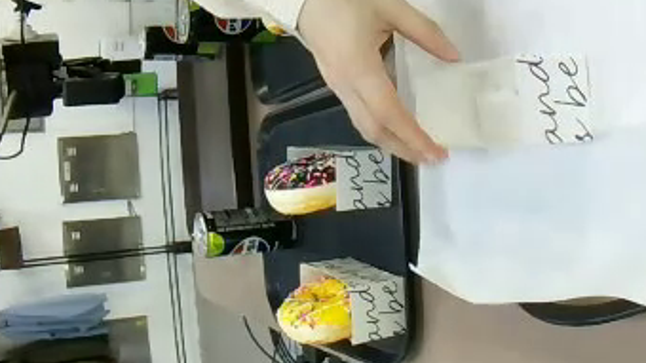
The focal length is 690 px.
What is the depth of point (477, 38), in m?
0.432
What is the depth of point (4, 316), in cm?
325.1
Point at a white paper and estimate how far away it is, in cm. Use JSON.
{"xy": [377, 291], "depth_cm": 57.1}
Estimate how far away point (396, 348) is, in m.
0.601
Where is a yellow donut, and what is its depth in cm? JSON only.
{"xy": [314, 316], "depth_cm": 58.8}
